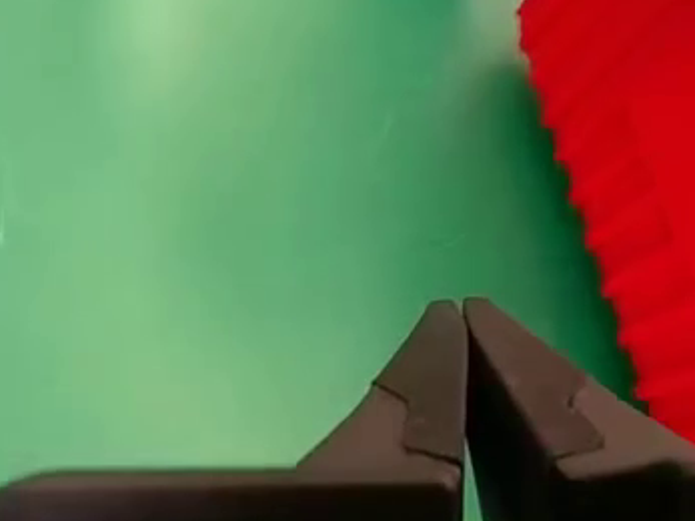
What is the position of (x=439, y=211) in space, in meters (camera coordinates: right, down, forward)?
(0.058, -0.031, 0.402)

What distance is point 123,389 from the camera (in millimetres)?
296

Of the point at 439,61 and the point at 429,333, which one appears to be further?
the point at 439,61

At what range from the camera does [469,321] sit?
9.5 centimetres

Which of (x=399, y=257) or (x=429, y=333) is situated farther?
(x=399, y=257)

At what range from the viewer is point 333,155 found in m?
0.392

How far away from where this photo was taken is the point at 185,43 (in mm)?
387

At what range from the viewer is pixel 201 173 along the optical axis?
0.355m

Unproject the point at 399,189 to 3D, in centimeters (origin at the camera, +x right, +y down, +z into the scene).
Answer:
(3.3, -4.4, 39.8)

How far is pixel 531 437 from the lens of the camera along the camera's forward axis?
6.6 centimetres

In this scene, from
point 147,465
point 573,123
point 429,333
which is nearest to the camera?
point 429,333

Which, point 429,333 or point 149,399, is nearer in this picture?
point 429,333

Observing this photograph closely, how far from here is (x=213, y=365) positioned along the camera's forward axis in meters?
0.314

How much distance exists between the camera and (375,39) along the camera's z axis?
44.6cm

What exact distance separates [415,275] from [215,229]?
116 millimetres

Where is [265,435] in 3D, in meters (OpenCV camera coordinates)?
(-0.038, 0.081, 0.309)

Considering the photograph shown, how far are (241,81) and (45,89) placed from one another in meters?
0.107

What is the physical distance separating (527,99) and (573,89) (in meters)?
0.067

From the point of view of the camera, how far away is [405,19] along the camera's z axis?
0.466 metres

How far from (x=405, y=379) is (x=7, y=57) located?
34.6 cm

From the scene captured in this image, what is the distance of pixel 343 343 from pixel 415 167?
132 millimetres

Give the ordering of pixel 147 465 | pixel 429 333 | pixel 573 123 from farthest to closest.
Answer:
pixel 573 123 > pixel 147 465 > pixel 429 333

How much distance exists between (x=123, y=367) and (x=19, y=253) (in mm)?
71
